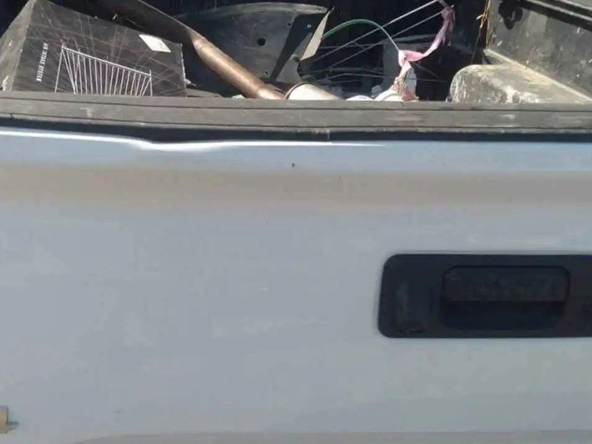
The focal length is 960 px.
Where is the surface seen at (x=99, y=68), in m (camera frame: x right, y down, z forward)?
(-0.53, -0.42, 2.57)

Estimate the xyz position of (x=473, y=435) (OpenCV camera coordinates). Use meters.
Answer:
(0.32, 0.38, 1.79)

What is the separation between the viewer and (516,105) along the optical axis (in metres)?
1.72

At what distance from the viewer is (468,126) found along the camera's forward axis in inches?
61.8

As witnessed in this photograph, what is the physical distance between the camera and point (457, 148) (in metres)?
1.56

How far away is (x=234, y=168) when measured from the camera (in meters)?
1.49

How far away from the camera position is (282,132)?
59.5 inches

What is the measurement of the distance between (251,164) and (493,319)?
0.52 meters

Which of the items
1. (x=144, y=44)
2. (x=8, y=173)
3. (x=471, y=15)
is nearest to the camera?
(x=8, y=173)

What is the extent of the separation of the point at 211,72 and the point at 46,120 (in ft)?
6.18

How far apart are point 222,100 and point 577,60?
1820 mm

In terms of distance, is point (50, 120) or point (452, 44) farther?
point (452, 44)

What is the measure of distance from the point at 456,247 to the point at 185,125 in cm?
50

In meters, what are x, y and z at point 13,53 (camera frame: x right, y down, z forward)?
(-0.72, -0.43, 2.40)

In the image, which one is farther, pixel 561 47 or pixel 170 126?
pixel 561 47

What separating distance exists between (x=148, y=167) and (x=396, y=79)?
213cm

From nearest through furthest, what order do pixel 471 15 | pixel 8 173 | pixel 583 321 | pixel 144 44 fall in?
pixel 8 173
pixel 583 321
pixel 144 44
pixel 471 15

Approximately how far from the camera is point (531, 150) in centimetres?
158

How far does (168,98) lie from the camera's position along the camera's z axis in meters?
1.63

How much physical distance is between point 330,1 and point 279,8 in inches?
18.8

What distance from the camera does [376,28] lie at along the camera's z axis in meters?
3.98

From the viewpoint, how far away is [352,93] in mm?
3839

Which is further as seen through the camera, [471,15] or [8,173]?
[471,15]
